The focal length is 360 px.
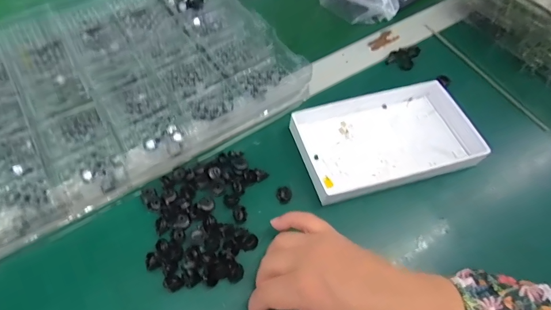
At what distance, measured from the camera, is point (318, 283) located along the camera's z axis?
9.56 inches

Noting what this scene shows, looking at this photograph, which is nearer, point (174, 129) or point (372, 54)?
point (174, 129)

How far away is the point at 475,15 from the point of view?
1.602 feet

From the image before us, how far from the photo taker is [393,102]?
43.2 cm

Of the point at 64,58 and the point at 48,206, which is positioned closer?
the point at 48,206

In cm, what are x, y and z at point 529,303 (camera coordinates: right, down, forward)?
(16.8, 9.8, 26.6)

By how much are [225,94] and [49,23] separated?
271mm

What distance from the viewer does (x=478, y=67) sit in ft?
1.544

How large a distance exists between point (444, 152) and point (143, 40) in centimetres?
38.7

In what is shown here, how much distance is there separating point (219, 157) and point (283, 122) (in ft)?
0.267

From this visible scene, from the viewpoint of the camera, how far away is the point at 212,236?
0.337m

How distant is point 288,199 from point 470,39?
1.073ft

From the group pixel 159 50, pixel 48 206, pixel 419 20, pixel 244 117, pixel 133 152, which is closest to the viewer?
pixel 48 206

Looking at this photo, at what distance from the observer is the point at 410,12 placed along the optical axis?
537 millimetres

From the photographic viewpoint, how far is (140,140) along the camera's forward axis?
0.364 meters

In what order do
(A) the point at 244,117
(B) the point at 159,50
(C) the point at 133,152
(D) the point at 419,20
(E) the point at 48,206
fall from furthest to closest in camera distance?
(D) the point at 419,20 → (B) the point at 159,50 → (A) the point at 244,117 → (C) the point at 133,152 → (E) the point at 48,206

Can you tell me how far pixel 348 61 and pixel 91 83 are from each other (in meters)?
0.319

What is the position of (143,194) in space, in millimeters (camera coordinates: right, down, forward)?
(-132, 39, 347)

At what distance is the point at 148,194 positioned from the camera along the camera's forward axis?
0.349 m

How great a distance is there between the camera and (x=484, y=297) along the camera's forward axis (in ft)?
0.845

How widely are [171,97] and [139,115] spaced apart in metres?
0.041

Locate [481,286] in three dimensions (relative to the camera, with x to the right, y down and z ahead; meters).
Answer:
(0.142, 0.091, 0.274)

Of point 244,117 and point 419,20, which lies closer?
point 244,117
